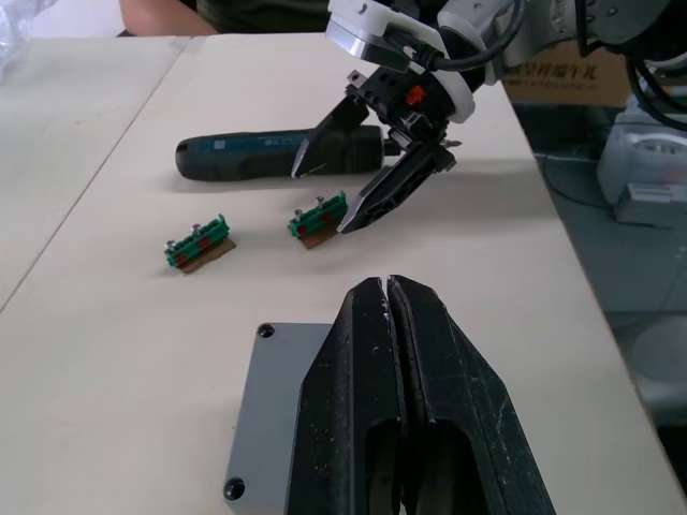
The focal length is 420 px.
Which of the point at (663, 151) and the point at (56, 297) is at the front, depth-wise? Format: JSON
Answer: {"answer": "point at (56, 297)"}
Looking at this photo, what's the depth of the point at (253, 172)? In mm, please. Format: JSON
Answer: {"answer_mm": 349}
Work out how far the point at (425, 380) is from the lid at pixel (264, 413). In mm, please. Format: JSON
Answer: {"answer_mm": 124}
